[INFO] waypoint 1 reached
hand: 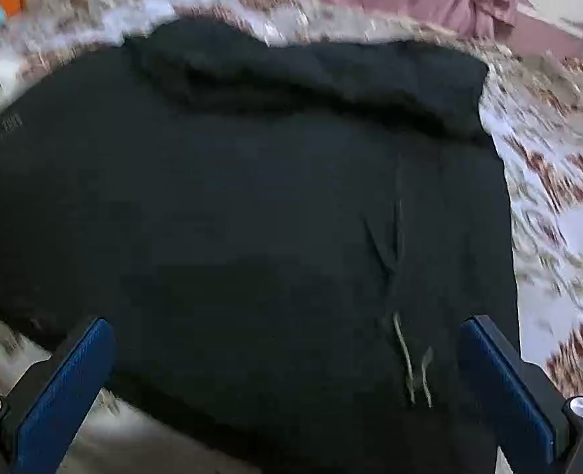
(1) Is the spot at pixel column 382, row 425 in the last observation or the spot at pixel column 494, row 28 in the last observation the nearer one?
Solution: Closer: the spot at pixel column 382, row 425 in the last observation
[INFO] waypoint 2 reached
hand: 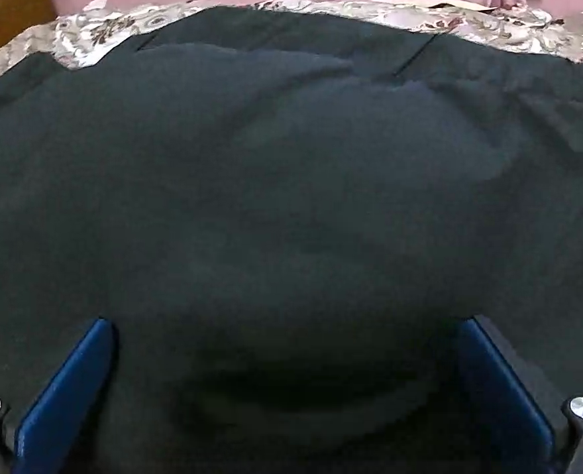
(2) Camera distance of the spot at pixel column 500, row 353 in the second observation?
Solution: I'd say 3.5 in.
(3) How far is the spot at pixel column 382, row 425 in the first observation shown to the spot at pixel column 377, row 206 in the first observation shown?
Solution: Roughly 6.3 in.
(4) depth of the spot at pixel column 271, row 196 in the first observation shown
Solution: Maybe 10.9 in.
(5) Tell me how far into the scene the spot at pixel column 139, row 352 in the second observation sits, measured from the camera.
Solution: It's about 4.3 in away.
